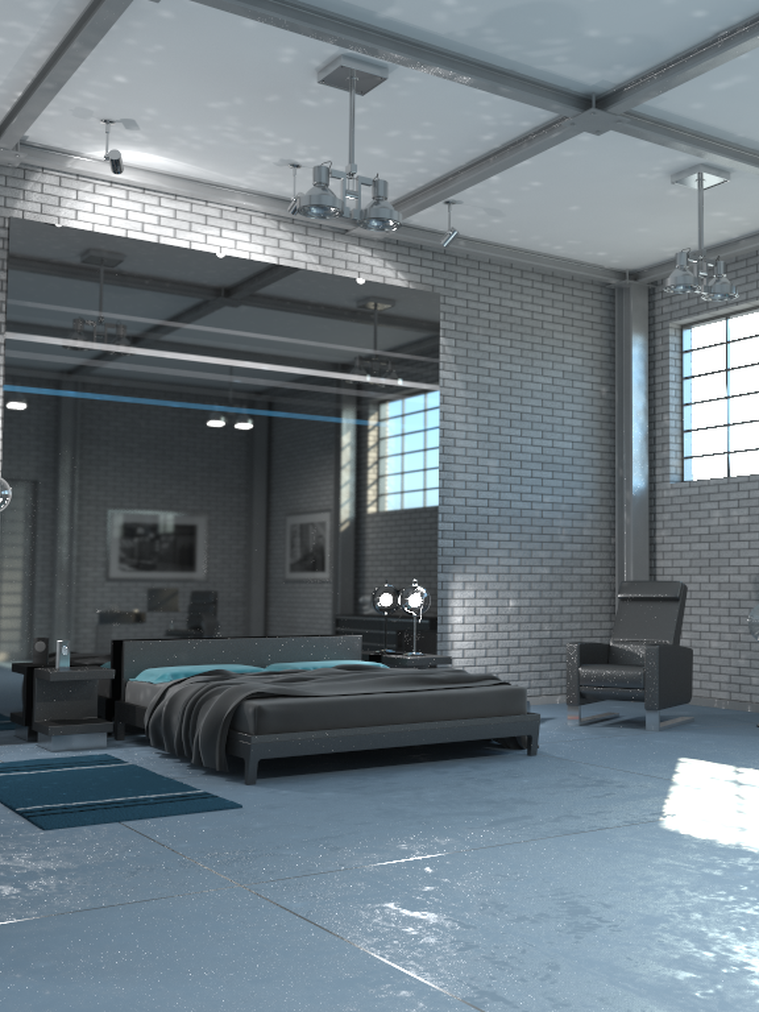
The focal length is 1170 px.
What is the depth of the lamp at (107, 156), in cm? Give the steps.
Edges: (108, 118), (115, 175)
True size ≈ 36.4 cm
Size in the image = √((115 - 108)² + (175 - 118)²) = 57 px
Depth = focal length · true size / size in the image = 1170 · 36.4 / 57 = 747.2 cm
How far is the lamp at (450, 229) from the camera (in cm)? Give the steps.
Edges: (453, 198), (445, 249)
True size ≈ 39.8 cm
Size in the image = √((453 - 445)² + (249 - 198)²) = 52 px
Depth = focal length · true size / size in the image = 1170 · 39.8 / 52 = 895.5 cm
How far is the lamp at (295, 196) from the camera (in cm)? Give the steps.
Edges: (294, 162), (294, 215)
True size ≈ 37.6 cm
Size in the image = 215 - 162 = 53 px
Depth = focal length · true size / size in the image = 1170 · 37.6 / 53 = 830.0 cm
